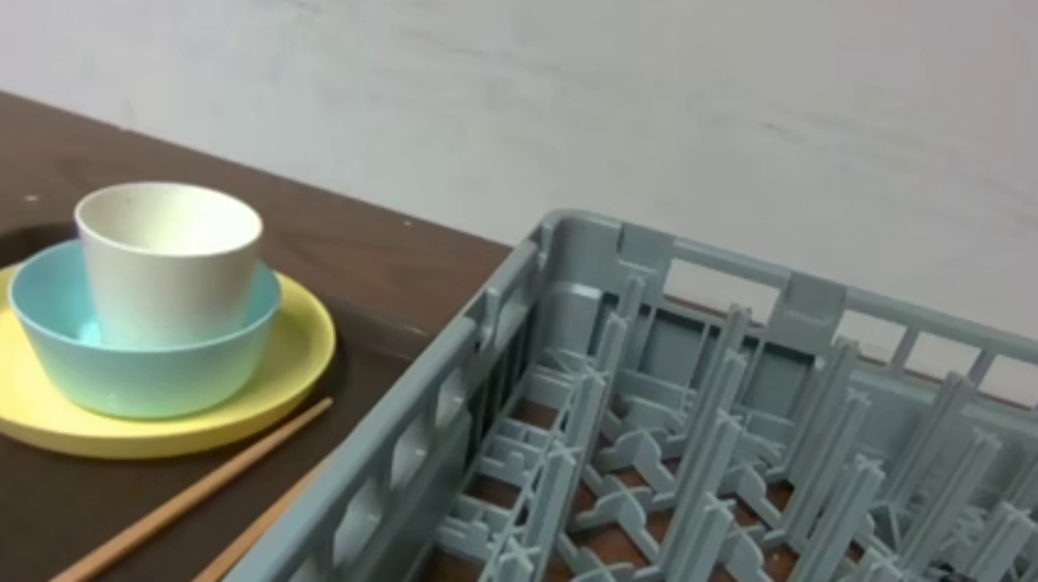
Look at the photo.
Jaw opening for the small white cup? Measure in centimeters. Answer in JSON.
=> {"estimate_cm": 7.0}
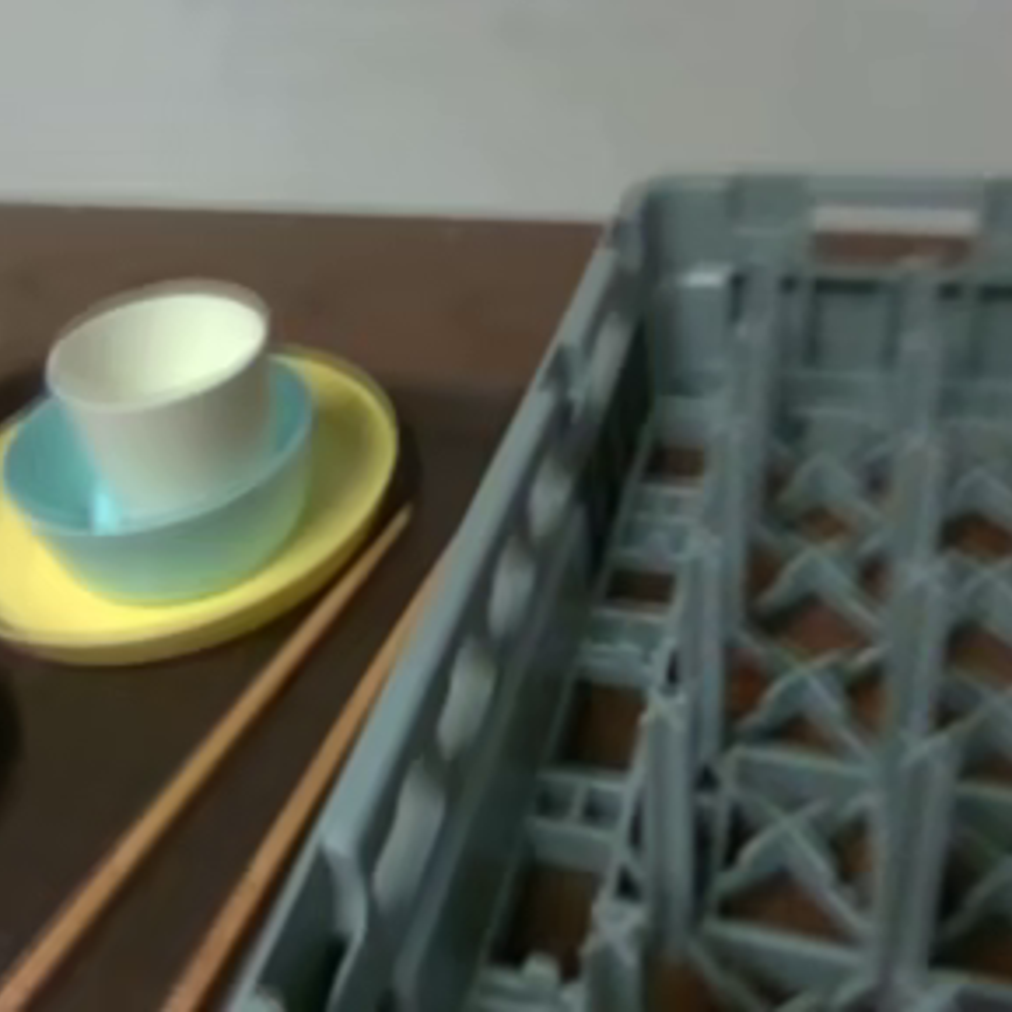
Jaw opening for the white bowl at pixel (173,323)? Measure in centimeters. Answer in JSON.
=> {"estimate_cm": 7.0}
